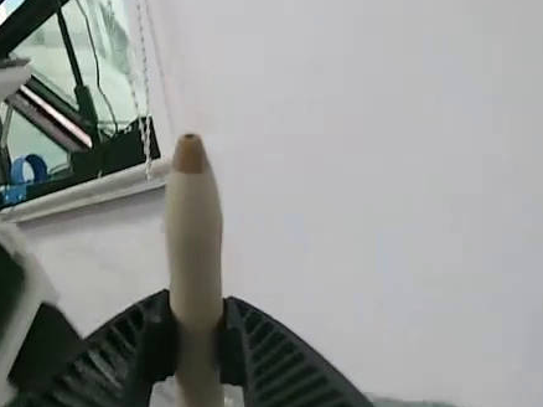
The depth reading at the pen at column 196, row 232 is 11.4 cm.
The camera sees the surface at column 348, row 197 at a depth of 48.5 cm.
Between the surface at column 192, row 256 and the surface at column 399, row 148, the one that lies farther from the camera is the surface at column 399, row 148.
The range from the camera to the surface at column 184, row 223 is 11.3 cm.
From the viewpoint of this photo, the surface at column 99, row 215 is 74.7 cm away.
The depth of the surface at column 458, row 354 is 45.8 cm.
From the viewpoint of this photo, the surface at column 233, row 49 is 53.7 cm away.
